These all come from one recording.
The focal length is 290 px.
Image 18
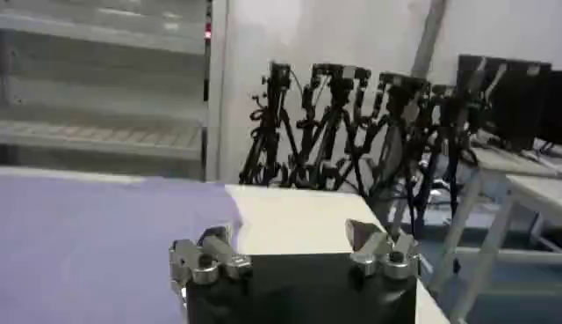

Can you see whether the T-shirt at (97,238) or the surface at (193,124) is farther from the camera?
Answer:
the surface at (193,124)
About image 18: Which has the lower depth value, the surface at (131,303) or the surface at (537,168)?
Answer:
the surface at (131,303)
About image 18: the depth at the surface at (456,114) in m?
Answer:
roughly 1.26 meters
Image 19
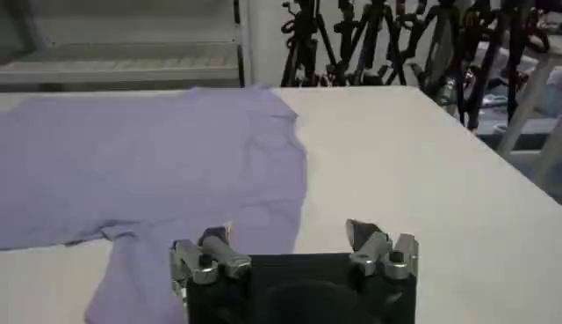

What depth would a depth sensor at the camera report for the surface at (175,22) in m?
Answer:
roughly 1.26 meters
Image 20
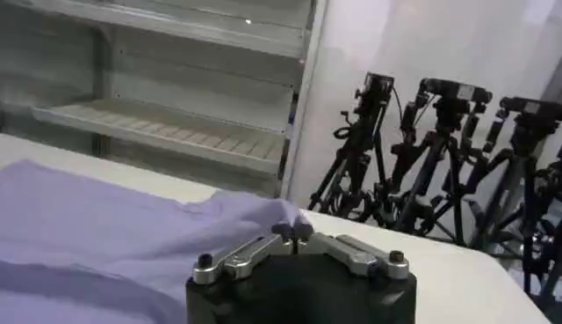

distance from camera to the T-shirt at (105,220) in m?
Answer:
roughly 0.42 meters
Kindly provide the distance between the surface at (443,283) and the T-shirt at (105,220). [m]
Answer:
roughly 0.50 meters
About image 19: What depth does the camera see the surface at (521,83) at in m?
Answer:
roughly 1.14 meters
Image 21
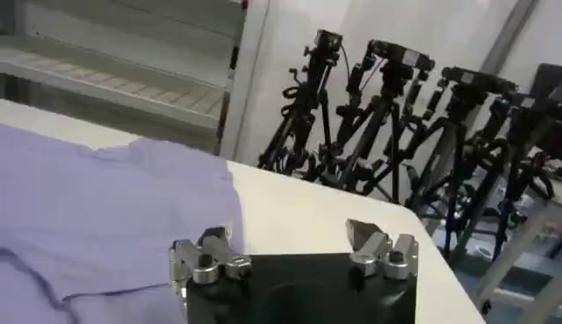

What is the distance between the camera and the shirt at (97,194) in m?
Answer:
roughly 0.36 meters
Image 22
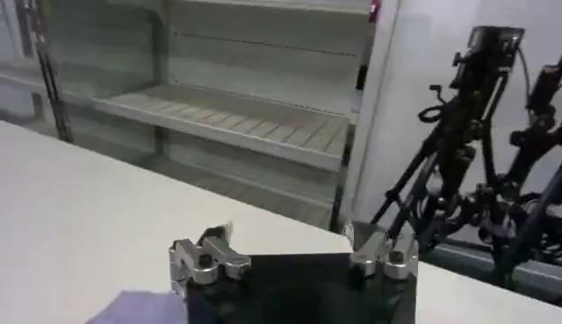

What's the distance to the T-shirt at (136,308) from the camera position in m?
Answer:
roughly 0.25 meters
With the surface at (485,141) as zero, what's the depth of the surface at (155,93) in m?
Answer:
roughly 0.42 meters
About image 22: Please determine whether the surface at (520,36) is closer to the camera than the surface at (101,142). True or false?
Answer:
true
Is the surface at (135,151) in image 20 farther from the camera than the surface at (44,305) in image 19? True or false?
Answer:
true
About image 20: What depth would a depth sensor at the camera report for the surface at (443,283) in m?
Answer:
roughly 0.43 meters
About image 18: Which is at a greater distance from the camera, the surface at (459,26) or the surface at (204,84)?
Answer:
the surface at (459,26)
